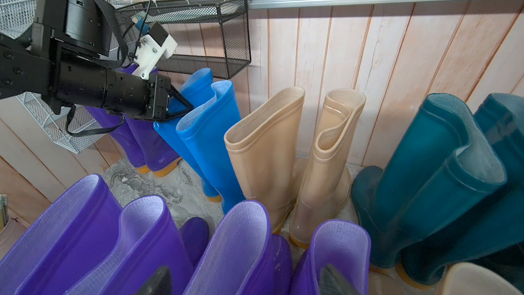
> In this image, should the gripper shift left or right to narrow the gap between itself and the purple rain boot at (x=340, y=247)?
[A] left
[B] right
B
> For moving the dark teal boot at (x=443, y=171) to the purple rain boot at (x=340, y=247), state the direction in the image: up or down.
[A] up
[B] down
B
> Relative to the gripper, is the dark teal boot at (x=443, y=171) on the right or the left in this photo?
[A] right
[B] left
A
> Is 10 cm forward too short, in the sense that the gripper's fingertips would stop short of the purple rain boot at (x=340, y=247)?
[A] No
[B] Yes
A
